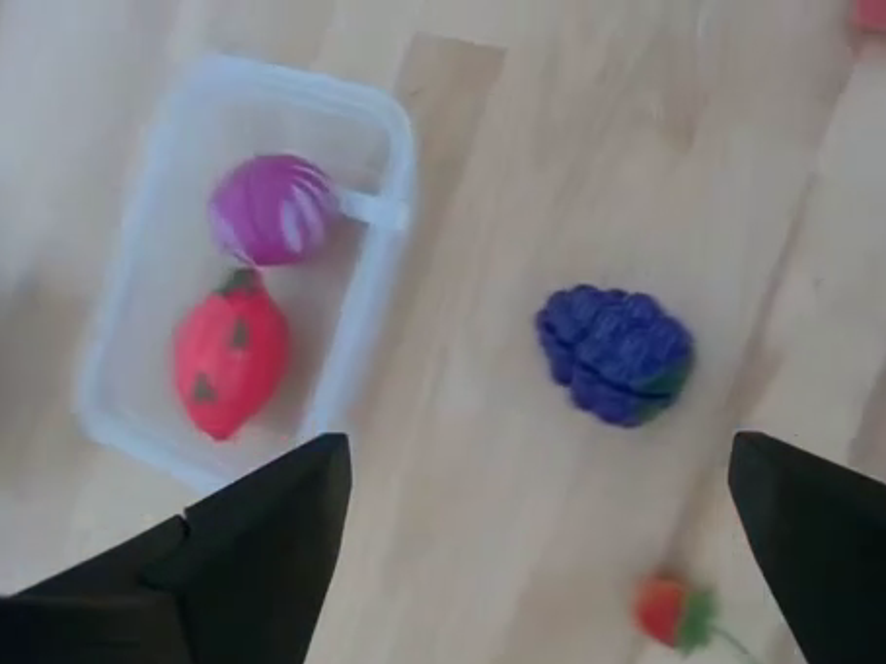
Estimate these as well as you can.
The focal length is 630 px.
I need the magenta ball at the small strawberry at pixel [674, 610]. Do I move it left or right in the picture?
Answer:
right
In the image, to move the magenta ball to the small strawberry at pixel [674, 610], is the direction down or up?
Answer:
down
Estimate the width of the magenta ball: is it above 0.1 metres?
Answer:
no
